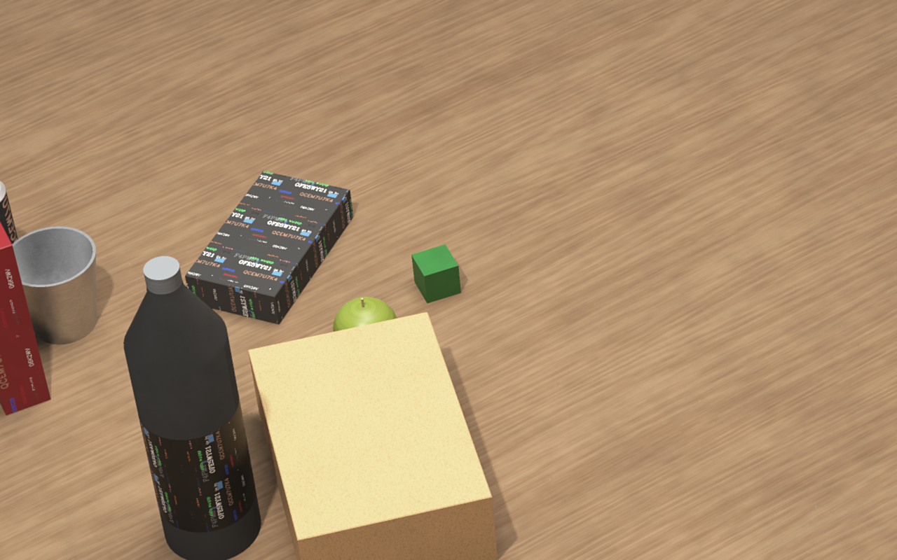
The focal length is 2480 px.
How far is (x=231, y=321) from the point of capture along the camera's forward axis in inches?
96.48

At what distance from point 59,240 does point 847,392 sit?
782mm

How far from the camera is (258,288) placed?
7.965 feet

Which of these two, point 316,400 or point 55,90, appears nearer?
point 316,400

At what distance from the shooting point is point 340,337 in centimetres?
230.0

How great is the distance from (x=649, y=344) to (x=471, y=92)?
45.2 cm

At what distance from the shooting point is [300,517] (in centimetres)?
212.9

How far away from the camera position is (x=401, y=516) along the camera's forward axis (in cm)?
212.2

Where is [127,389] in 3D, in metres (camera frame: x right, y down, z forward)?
(-0.310, 0.106, 2.387)

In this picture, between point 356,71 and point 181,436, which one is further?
point 356,71

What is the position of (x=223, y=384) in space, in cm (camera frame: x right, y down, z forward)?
(-19.0, 8.9, 209.3)

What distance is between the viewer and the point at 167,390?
2.07 meters

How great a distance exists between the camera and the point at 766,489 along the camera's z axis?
7.301 ft

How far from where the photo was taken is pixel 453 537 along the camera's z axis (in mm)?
2153

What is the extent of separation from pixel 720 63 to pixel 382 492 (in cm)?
79.1

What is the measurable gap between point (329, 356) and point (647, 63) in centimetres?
63.1

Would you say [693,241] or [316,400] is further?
[693,241]
